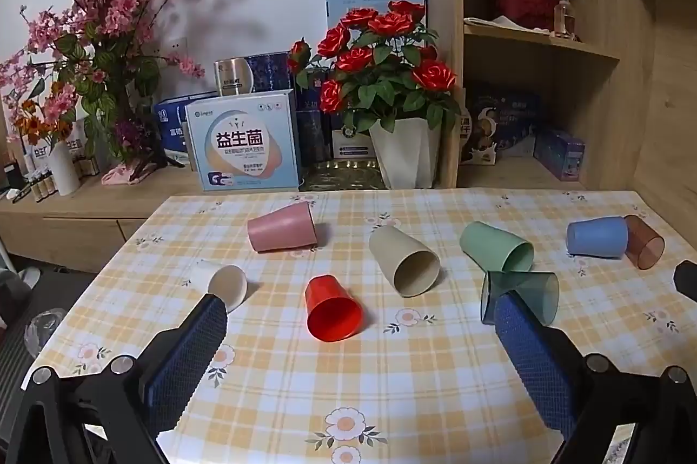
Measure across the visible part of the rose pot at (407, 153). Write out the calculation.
Real span ≈ 13.7 cm
Opposite edges: (376, 153), (437, 153)
Span in the image = 437 - 376 = 61 px
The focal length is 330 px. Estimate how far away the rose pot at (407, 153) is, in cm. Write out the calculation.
Distance = focal length · real span / span in the image = 330 · 13.7 / 61 = 74.1 cm
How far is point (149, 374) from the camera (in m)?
0.062
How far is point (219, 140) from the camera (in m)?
0.771
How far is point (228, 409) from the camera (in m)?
0.282
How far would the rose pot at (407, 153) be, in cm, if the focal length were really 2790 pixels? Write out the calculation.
Distance = focal length · real span / span in the image = 2790 · 13.7 / 61 = 626.6 cm
